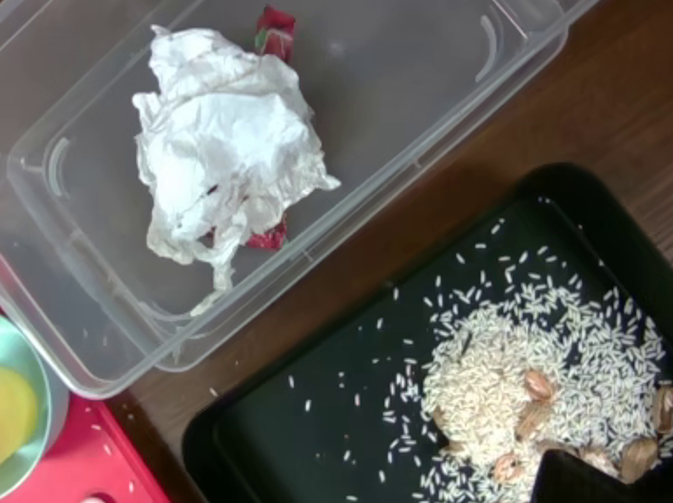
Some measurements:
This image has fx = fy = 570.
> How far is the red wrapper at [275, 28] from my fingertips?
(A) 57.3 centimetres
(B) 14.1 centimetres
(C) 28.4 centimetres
(C)
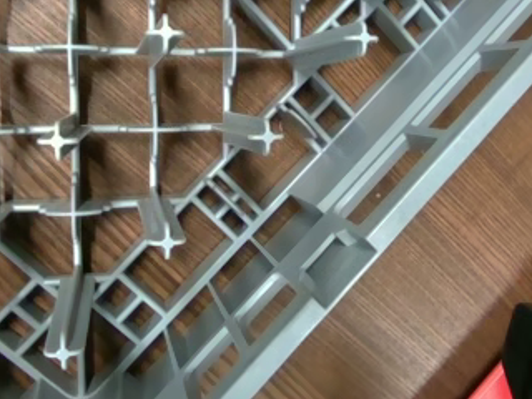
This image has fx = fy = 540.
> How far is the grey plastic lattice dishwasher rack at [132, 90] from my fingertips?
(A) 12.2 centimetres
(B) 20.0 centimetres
(B)
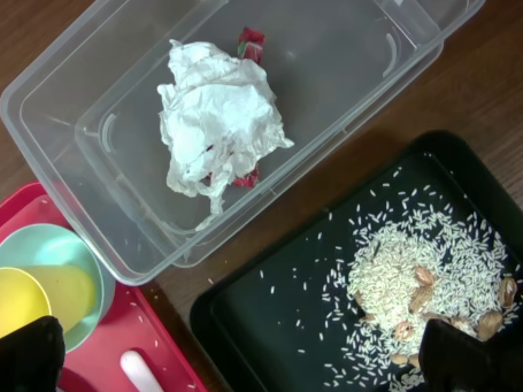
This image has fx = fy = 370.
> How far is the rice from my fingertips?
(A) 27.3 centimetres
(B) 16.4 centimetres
(A)
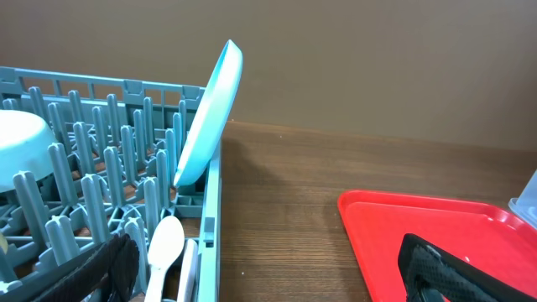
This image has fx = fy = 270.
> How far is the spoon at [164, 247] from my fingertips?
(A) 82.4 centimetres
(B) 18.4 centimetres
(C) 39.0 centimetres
(B)
